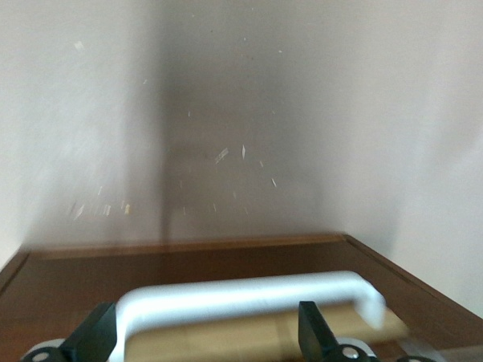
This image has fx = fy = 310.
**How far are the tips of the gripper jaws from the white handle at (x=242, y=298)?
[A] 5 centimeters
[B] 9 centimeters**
[A] 5 centimeters

